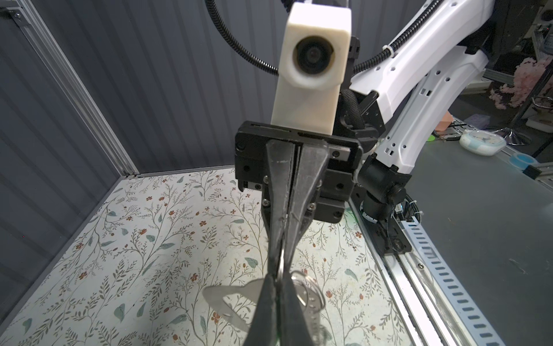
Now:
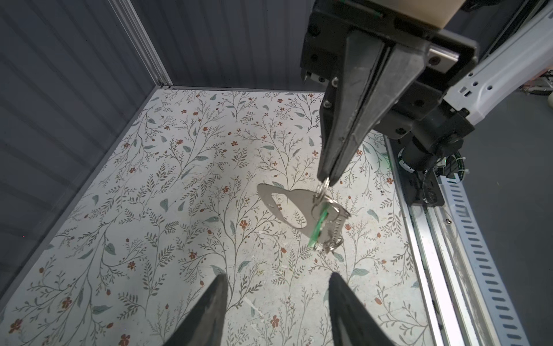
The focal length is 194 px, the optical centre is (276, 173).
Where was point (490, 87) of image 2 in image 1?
[404, 146]
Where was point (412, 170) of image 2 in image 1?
[375, 221]
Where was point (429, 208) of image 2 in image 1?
[400, 255]
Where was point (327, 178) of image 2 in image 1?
moved
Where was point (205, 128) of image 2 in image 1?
[171, 212]
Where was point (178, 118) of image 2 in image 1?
[143, 206]
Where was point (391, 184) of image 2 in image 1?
[361, 238]
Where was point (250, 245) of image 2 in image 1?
[225, 344]
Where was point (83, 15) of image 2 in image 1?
[47, 125]
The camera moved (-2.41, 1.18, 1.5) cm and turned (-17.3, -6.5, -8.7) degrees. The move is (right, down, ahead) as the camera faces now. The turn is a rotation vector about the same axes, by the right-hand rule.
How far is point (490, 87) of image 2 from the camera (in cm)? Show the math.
Match in image 1: (404, 146)
Lens distortion: small, but non-square pixels can throw off triangulation
Depth by eye ≈ 28.8 cm
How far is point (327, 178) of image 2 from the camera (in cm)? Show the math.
Match in image 1: it moved, so can't triangulate
Depth by eye ≈ 11.3 cm
